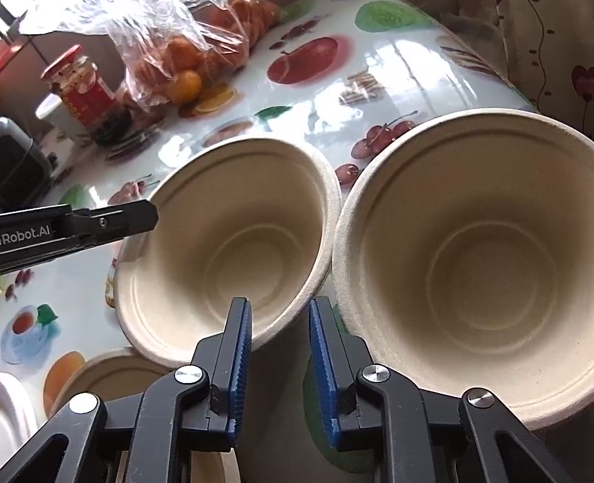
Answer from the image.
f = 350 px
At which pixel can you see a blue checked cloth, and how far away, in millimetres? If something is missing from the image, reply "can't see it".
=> can't see it
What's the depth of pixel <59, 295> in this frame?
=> approx. 266 mm
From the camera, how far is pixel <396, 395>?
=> approx. 71 mm
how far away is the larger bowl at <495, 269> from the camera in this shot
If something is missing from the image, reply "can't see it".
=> approx. 146 mm
